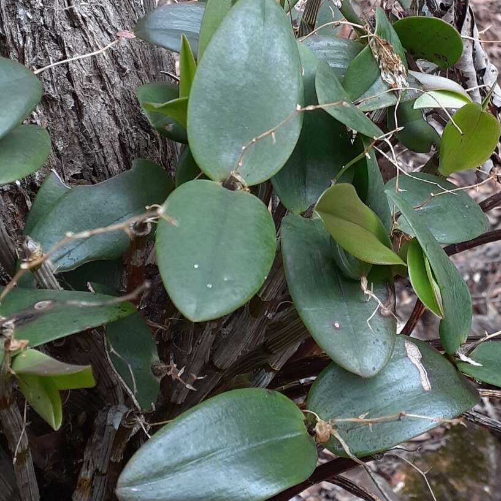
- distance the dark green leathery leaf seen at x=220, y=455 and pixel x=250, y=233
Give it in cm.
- ~10.7 cm
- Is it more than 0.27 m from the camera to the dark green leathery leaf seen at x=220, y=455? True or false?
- true
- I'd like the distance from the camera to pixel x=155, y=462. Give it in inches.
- ~15.8 in
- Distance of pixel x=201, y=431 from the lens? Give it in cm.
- ~41.8 cm
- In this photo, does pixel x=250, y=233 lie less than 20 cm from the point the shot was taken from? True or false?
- false
